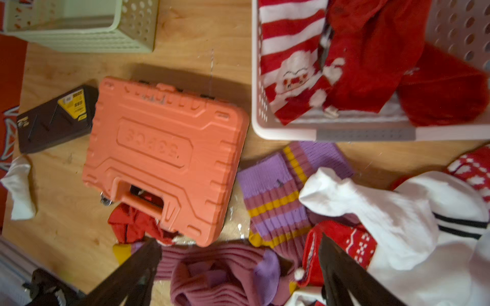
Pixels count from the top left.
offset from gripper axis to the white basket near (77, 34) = Left 27.3 centimeters, then up 12.0 centimeters
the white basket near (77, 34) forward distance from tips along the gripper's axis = 27.0 centimeters
